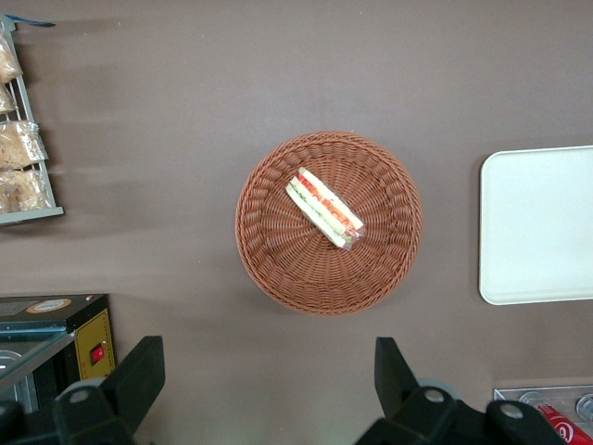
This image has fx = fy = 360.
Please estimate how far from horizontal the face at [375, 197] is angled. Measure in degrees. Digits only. 2
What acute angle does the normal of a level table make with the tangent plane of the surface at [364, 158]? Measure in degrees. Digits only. 28
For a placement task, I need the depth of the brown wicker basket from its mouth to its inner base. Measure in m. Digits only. 0.047
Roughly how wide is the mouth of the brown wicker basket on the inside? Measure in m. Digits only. 0.275
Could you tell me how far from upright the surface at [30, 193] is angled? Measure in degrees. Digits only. 74
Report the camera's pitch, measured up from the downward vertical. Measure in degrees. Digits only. 8
